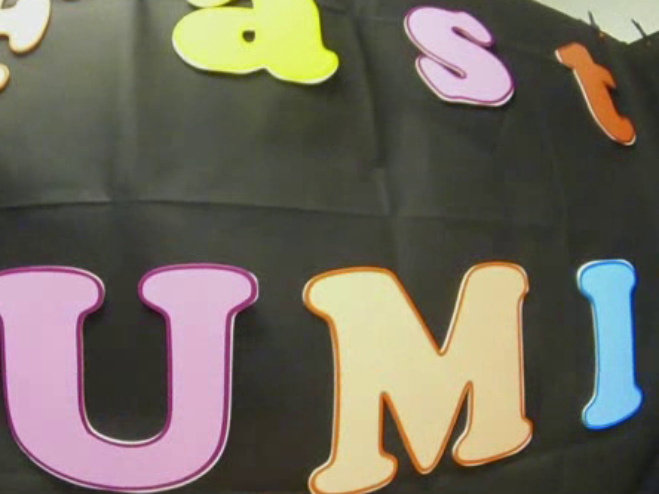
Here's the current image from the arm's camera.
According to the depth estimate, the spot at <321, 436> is 50.2 cm from the camera.
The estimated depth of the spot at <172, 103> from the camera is 54.4 cm.
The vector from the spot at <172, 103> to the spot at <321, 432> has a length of 47.8 cm.
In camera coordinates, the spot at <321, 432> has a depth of 50.3 cm.
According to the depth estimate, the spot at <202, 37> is 58.6 cm from the camera.
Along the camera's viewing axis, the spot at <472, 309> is 59.5 cm out.
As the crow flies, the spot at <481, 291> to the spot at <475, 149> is 23.3 cm.
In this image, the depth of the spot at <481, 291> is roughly 60.6 cm.
